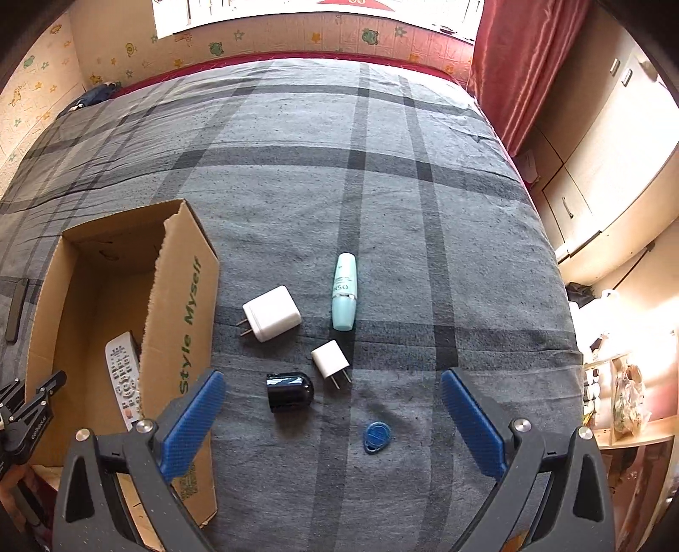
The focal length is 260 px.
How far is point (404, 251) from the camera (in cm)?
32.3
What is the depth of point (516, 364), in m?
0.26
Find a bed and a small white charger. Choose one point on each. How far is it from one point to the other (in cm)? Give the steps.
Bed: at (382, 191), depth ≈ 36.6 cm
Small white charger: at (330, 360), depth ≈ 24.4 cm
Gap across the image ≈ 23.0 cm
Depth gap = 36.6 - 24.4 = 12.2 cm
Total distance = √(gap across the image² + depth gap²) = √(23.0² + 12.2²) = 26.0 cm
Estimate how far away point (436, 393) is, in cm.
24.9
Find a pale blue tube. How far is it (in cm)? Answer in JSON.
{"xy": [345, 293], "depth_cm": 27.5}
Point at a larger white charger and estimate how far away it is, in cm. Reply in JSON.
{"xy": [273, 313], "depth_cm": 25.9}
